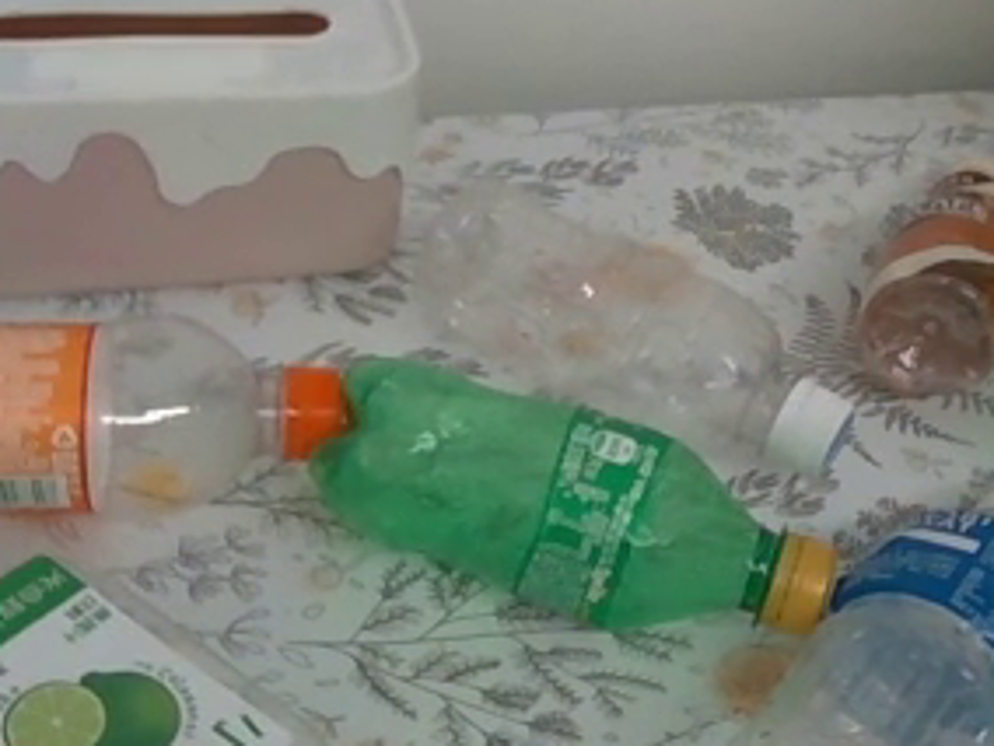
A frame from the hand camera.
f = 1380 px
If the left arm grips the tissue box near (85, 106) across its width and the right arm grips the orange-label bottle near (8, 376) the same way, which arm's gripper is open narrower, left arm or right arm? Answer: right arm
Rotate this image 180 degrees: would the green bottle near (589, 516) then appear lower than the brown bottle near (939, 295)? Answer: no
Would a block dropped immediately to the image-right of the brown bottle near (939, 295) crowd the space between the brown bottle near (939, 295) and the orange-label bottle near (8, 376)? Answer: no
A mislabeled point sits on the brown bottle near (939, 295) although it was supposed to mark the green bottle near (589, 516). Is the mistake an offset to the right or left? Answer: right
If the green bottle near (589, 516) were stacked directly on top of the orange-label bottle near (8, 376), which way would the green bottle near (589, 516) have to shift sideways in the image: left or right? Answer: left
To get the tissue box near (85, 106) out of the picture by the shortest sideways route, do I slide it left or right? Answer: left
